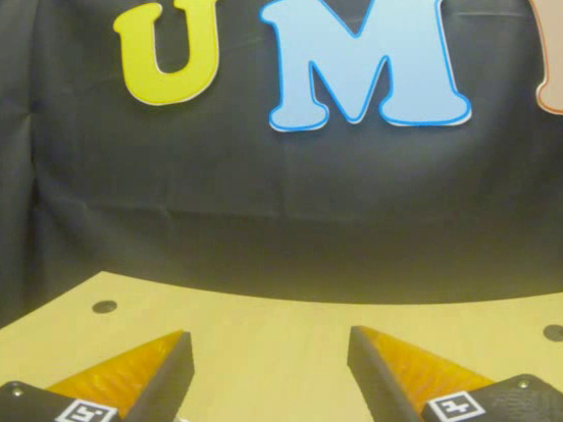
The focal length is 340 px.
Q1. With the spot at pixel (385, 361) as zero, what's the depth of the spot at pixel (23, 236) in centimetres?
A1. Around 69 centimetres

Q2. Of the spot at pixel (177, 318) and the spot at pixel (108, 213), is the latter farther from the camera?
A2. Yes

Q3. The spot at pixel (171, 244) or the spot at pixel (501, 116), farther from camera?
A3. The spot at pixel (171, 244)

